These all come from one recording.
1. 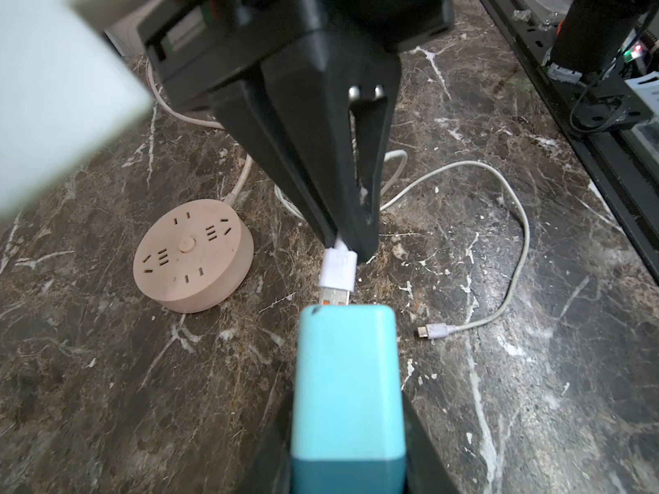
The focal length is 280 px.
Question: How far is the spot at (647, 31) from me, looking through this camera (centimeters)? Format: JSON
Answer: {"answer_cm": 31.0}

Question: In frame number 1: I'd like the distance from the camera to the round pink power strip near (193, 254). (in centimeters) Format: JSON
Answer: {"answer_cm": 25.2}

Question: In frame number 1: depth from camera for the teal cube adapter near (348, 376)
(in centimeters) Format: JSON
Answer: {"answer_cm": 6.6}

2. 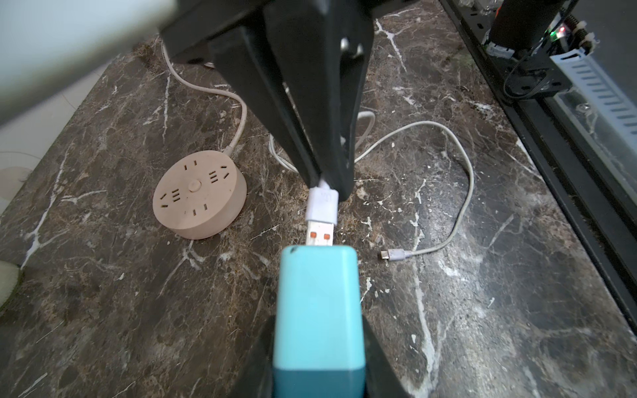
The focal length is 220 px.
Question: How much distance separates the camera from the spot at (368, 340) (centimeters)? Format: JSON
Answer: {"answer_cm": 7.6}

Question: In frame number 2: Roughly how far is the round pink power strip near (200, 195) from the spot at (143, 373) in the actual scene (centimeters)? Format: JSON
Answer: {"answer_cm": 16.2}

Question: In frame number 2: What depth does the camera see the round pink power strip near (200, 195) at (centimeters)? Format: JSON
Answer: {"answer_cm": 24.9}

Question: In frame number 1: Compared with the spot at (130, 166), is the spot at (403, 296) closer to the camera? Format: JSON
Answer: {"answer": true}

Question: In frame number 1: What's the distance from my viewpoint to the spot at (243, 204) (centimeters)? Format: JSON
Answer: {"answer_cm": 31.2}

